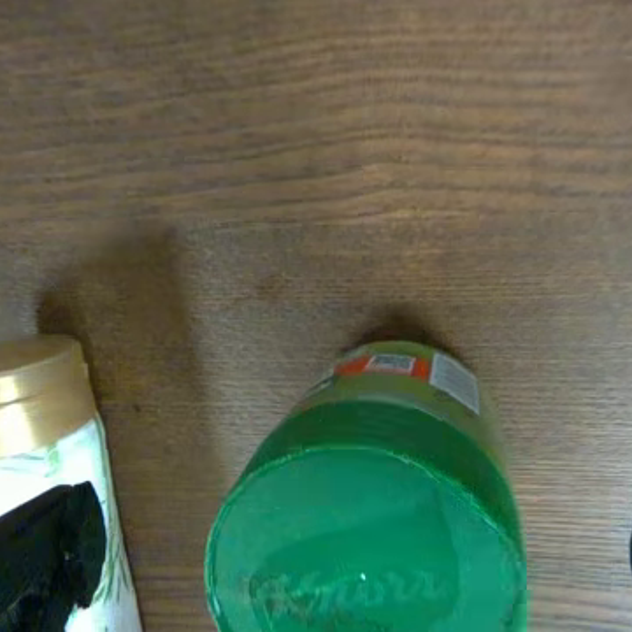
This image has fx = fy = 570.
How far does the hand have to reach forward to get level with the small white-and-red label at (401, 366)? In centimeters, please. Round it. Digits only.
6
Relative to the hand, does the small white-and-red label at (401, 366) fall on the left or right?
right
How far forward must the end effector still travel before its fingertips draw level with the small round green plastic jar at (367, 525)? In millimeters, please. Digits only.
12
